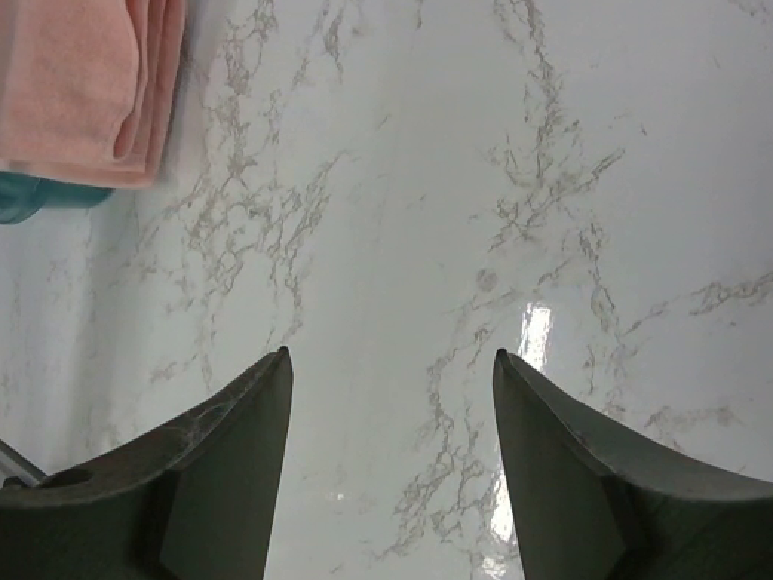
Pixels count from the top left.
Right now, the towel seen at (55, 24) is 44.8 centimetres from the gripper tips.
